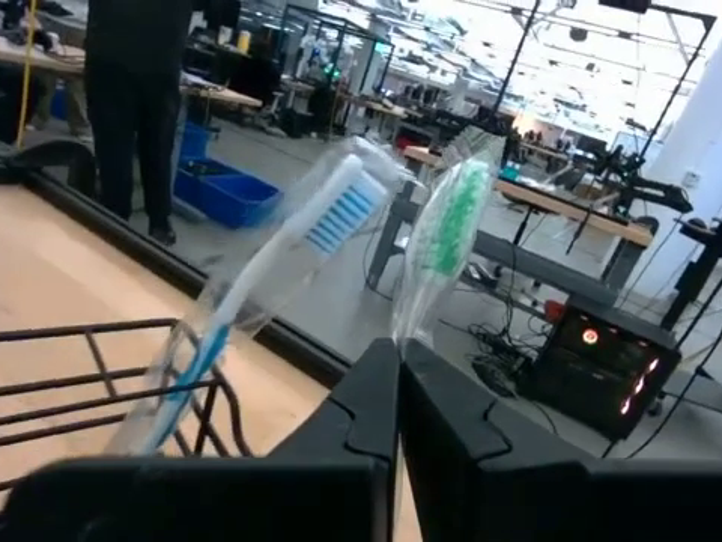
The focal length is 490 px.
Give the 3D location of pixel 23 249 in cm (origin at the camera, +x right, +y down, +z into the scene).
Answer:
(-28.5, -1.8, 39.7)

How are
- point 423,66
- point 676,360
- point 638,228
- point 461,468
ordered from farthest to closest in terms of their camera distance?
point 423,66
point 638,228
point 676,360
point 461,468

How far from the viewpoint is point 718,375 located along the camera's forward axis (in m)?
2.753

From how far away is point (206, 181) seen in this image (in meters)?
2.977

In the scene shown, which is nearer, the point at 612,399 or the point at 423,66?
the point at 612,399

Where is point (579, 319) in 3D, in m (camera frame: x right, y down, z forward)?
(0.953, 0.214, 2.140)

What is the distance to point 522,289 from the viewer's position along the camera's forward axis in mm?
2777

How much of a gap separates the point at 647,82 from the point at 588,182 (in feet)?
6.872

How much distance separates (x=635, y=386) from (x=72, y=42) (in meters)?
2.967

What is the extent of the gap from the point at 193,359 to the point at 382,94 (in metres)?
5.193

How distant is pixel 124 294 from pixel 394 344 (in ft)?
1.134

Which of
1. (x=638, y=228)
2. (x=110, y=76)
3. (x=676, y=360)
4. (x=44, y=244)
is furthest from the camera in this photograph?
(x=638, y=228)

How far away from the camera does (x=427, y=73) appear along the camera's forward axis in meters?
4.801

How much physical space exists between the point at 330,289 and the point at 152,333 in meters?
2.264

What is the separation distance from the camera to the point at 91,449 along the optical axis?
245mm

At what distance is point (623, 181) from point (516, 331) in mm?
934

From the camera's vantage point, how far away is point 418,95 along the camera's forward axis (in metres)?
4.867

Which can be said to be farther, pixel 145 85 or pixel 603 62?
pixel 603 62

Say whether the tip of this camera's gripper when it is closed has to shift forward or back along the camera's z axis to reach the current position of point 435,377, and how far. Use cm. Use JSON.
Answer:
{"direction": "back", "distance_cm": 2.6}

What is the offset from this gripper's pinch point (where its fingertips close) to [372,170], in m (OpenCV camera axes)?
(-0.004, -0.047, 0.025)

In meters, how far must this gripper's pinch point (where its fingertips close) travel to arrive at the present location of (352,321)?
2.263

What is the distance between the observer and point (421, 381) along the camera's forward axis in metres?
0.082

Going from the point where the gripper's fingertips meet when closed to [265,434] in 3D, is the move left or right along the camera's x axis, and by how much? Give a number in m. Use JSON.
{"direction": "left", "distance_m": 0.066}

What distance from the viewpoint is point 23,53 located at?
1.743 meters

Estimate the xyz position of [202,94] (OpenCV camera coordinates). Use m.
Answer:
(-0.838, -0.931, 2.527)

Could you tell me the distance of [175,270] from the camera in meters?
0.422
